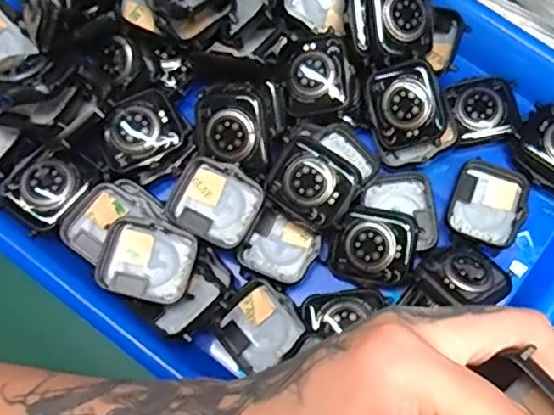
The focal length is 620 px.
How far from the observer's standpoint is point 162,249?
1.016 ft

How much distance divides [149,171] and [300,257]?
8.9 centimetres

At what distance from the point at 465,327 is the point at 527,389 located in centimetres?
3.1

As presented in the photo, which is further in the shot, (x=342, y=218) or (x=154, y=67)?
(x=154, y=67)

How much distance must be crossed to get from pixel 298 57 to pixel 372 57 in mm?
39

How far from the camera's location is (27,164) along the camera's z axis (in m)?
0.326

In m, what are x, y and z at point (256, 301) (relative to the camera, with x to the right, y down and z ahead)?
(-0.009, 0.048, 0.312)

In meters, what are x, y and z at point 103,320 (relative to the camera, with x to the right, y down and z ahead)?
(-0.080, 0.054, 0.302)

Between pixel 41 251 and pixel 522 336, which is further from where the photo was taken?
pixel 41 251

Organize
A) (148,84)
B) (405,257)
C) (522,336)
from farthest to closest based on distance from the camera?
(148,84) > (405,257) > (522,336)

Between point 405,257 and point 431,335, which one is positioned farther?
point 405,257

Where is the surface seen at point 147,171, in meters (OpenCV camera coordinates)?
(-0.065, -0.018, 0.327)

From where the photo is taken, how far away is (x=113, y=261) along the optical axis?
0.304m

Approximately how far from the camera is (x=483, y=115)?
0.320 meters

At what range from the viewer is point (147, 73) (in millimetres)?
333

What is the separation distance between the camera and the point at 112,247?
12.00 inches

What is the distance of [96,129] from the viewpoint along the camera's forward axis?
0.328m

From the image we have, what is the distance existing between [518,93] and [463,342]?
186mm

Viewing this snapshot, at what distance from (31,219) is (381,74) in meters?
0.188

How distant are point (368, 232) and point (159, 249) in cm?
10.3

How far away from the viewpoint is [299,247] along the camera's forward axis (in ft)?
1.056

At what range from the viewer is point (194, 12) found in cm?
31.9

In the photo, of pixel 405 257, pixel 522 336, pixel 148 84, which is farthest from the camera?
pixel 148 84
